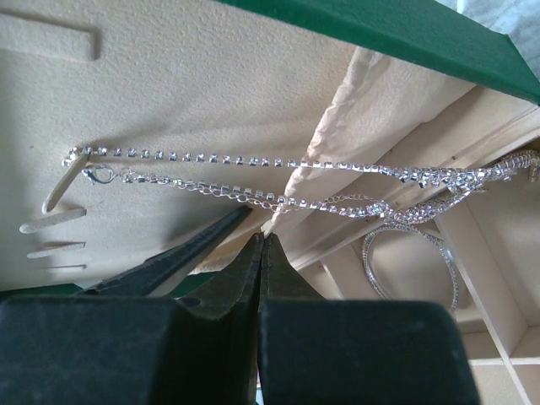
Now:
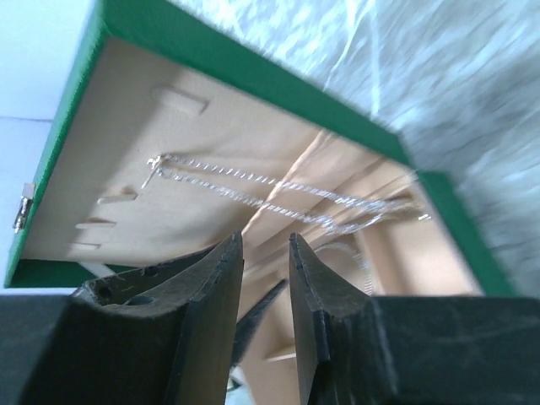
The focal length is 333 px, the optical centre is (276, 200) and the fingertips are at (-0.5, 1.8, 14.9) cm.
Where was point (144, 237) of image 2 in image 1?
[138, 248]
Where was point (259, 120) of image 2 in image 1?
[224, 53]
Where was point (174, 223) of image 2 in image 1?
[166, 228]
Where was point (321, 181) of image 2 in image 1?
[373, 149]
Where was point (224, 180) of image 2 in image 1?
[206, 170]
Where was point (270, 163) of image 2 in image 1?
[275, 128]
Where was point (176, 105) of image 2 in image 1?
[31, 46]
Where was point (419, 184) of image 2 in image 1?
out of view
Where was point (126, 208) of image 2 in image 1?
[84, 226]
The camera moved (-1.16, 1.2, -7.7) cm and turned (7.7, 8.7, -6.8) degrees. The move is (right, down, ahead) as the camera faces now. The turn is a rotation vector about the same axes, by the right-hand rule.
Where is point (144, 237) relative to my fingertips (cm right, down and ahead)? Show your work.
Match in image 1: (138, 248)
Lens distortion: small
With the camera's turn undone = (138, 248) rotated by (-7.7, -8.7, 6.8) degrees = (61, 279)
Shift in x = 61 − 144 = -83 px
Pixels from centre = 61 − 276 = -215 px
Depth = (focal length × move right − pixels from centre × move ahead) ÷ shift = (333 × (-1.16) − (-215) × (-7.7)) ÷ (-83) = (-386.28 − 1655.5) ÷ (-83) = -2041.78 ÷ (-83) = 24.6 cm
Right of the camera = (x − centre x) × depth ÷ focal length = (144 − 276) × 24.6 ÷ 333 = -9.8 cm
Down from the camera = (y − centre y) × depth ÷ focal length = (237 − 200) × 24.6 ÷ 333 = 2.7 cm
From the fingertips = (right, down, depth) − fingertips = (-9.8, 2.7, 24.6) − (-0.5, 1.8, 14.9) = (-9.3, 0.9, 9.7) cm
Between the fingers? no
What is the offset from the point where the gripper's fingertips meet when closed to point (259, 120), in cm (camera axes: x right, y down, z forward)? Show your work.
Match in image 1: (224, 53)
Lens distortion: small
With the camera's turn undone = (224, 53) rotated by (-7.7, -8.7, 6.8) degrees = (190, 92)
Shift in x = 190 − 259 = -69 px
Pixels from centre = 190 − 276 = -86 px
Depth = (focal length × move right − pixels from centre × move ahead) ÷ shift = (333 × (-1.16) − (-86) × (-7.7)) ÷ (-69) = (-386.28 − 662.2) ÷ (-69) = -1048.48 ÷ (-69) = 15.2 cm
Right of the camera = (x − centre x) × depth ÷ focal length = (259 − 276) × 15.2 ÷ 333 = -0.8 cm
Down from the camera = (y − centre y) × depth ÷ focal length = (120 − 200) × 15.2 ÷ 333 = -3.7 cm
From the fingertips = (right, down, depth) − fingertips = (-0.8, -3.7, 15.2) − (-0.5, 1.8, 14.9) = (-0.3, -5.5, 0.3) cm
Between the fingers? no
